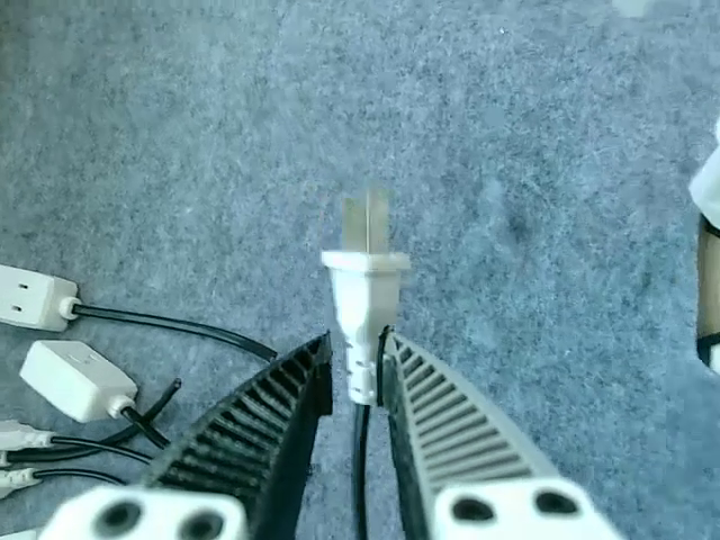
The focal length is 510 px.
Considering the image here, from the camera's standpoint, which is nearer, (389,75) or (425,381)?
(425,381)

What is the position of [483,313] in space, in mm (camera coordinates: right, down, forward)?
(50, 17, 207)

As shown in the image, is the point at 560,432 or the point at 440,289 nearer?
the point at 560,432

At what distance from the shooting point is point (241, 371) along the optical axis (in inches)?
9.49

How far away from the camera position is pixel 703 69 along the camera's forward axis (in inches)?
7.76

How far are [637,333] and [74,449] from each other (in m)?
0.271

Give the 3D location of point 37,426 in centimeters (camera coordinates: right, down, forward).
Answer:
(-17.7, 8.6, 28.0)

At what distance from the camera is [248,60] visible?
277 mm

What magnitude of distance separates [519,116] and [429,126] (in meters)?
0.039

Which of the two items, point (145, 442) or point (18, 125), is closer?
point (145, 442)

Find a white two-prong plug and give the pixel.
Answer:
(366, 290)

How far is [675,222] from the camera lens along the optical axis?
7.49 inches

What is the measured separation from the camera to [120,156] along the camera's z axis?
297mm

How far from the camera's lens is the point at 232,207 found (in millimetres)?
262

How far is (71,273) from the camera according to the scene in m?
0.293

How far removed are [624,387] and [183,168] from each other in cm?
23.5

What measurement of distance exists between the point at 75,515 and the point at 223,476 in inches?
0.84

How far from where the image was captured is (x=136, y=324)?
26.9cm
